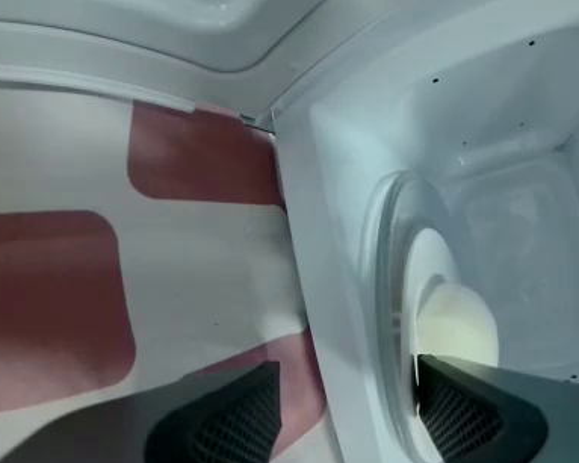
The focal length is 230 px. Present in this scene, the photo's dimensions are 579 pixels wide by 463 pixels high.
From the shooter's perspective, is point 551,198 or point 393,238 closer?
point 393,238

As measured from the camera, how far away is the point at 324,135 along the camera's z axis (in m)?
0.109

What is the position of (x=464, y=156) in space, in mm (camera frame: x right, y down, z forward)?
(196, -91, 207)

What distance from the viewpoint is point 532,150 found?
0.531 ft

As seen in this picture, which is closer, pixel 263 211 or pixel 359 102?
pixel 359 102

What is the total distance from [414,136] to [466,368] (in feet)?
0.564

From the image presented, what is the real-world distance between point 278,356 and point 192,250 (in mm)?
71

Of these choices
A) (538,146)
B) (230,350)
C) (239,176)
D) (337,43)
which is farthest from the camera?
(538,146)

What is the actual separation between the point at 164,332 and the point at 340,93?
5.17 inches

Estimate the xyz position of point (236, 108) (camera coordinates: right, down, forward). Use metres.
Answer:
(-0.029, -0.063, 0.113)

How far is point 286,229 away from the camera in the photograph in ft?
0.462

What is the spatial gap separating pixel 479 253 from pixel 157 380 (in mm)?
341

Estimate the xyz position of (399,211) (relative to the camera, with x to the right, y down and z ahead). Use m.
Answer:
(0.067, -0.013, 0.128)

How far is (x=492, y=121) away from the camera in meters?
0.145

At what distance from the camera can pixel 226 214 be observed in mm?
121

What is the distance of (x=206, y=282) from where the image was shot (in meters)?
0.106

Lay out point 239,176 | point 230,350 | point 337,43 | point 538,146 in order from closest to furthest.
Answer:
point 337,43 < point 230,350 < point 239,176 < point 538,146

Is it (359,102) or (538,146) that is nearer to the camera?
(359,102)

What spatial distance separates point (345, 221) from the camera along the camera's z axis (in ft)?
0.343

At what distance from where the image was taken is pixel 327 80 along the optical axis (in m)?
0.094

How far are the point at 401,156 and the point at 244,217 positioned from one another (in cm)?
14.0

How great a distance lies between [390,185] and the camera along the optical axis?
5.36 inches

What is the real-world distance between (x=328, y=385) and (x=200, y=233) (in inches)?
3.87
